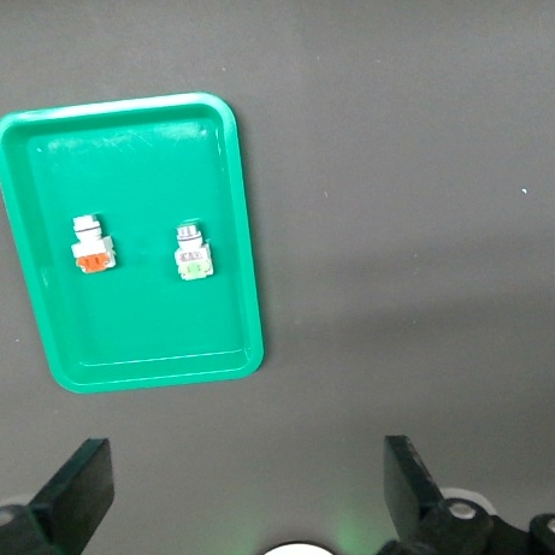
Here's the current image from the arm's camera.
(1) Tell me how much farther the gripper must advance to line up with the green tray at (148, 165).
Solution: 15.0 inches
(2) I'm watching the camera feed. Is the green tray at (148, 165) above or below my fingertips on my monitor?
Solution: above
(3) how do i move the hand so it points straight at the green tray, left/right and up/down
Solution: 5.5 inches left, then 6.8 inches up
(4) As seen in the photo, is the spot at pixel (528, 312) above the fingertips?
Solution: yes
